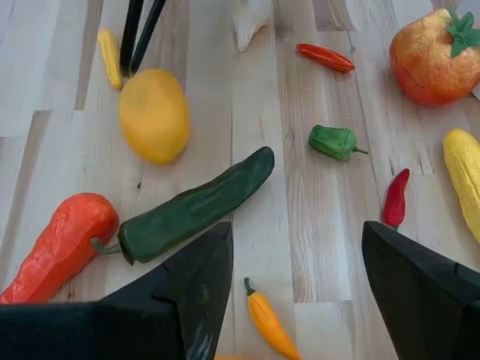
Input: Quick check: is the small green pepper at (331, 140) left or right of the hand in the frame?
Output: Right.
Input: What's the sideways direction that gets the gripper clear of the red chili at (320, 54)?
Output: Left.
